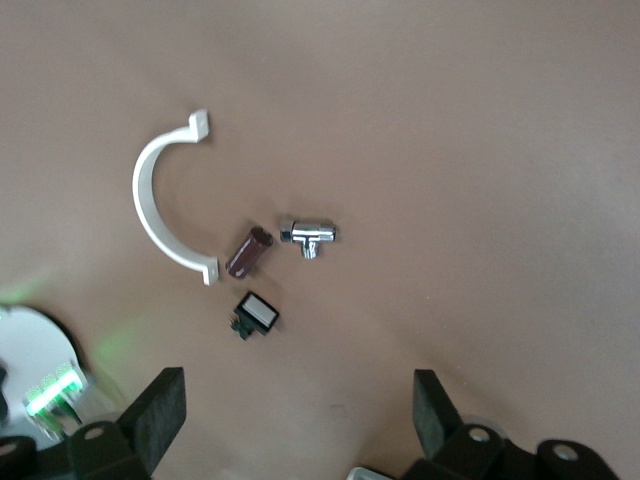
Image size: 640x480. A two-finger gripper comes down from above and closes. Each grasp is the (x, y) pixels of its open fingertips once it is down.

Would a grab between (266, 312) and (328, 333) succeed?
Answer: No

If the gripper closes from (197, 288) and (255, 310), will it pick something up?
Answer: No

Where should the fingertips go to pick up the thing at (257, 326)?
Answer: [[242, 290], [274, 327]]

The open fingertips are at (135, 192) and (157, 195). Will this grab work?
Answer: Yes

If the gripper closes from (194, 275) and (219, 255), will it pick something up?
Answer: No

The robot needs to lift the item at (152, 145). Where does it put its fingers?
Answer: [[173, 222], [185, 268]]

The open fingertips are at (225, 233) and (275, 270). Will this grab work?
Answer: Yes

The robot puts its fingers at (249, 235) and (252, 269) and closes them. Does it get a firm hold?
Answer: No

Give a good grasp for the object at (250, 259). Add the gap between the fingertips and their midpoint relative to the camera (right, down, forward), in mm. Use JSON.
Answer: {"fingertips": [[235, 238], [267, 264]], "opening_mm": 47, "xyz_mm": [-84, 9, 455]}

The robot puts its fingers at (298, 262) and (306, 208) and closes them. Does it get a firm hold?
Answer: Yes

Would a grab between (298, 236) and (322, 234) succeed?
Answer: No

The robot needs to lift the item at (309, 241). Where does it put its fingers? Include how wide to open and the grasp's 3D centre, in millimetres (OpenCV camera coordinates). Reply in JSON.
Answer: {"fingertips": [[308, 213], [310, 261]], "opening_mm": 58, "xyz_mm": [-15, -6, 431]}

